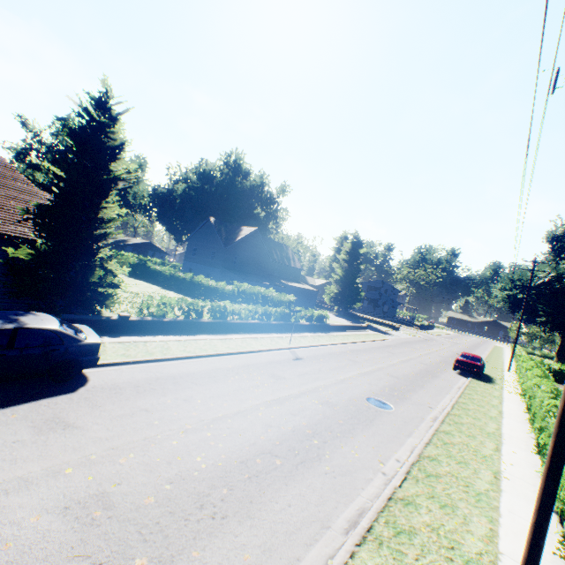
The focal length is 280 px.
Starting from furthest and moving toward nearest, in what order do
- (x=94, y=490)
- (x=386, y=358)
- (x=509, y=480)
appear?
(x=386, y=358)
(x=509, y=480)
(x=94, y=490)

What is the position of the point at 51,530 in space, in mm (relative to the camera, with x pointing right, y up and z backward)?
(-3333, -3575, -4078)

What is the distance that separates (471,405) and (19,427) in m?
17.7

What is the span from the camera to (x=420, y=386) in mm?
16297

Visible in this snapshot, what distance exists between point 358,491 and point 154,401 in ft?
19.2

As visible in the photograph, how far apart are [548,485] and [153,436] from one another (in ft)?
25.1

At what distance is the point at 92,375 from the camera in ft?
29.1

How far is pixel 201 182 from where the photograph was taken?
196 ft

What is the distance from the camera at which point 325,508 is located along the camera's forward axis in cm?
567

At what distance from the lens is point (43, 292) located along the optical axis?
11.4 metres

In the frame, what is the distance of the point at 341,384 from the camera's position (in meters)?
13.4

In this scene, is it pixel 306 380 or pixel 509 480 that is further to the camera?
pixel 306 380

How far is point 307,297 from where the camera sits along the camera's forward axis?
52.2m

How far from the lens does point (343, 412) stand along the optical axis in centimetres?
1032

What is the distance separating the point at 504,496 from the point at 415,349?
82.1ft

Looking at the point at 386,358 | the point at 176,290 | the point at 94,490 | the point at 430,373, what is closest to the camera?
the point at 94,490

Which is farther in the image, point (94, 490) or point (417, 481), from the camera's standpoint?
point (417, 481)

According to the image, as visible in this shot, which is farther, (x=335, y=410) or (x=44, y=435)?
(x=335, y=410)

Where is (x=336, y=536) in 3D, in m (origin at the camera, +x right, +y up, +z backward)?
(0.98, -4.57, -5.08)

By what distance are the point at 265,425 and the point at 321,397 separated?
367cm

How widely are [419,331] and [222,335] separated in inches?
2002

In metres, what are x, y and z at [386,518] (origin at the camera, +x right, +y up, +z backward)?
(2.06, -4.68, -5.60)

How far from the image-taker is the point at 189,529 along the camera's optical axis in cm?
457
